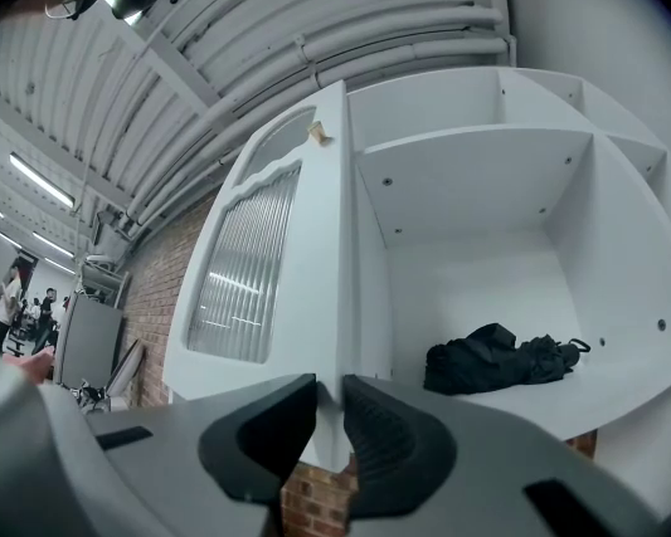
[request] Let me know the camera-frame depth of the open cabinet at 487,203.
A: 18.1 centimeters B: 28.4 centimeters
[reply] B
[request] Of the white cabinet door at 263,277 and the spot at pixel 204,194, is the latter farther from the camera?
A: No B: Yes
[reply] B
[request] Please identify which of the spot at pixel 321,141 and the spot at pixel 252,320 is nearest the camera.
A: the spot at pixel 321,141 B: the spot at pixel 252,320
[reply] B
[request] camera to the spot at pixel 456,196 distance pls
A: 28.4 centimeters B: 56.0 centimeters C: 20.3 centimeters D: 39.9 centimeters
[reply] A
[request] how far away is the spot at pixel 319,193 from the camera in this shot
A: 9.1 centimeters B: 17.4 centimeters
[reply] B
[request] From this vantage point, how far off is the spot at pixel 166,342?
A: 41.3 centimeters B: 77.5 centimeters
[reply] B
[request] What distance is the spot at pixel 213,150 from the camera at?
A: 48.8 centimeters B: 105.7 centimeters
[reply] B
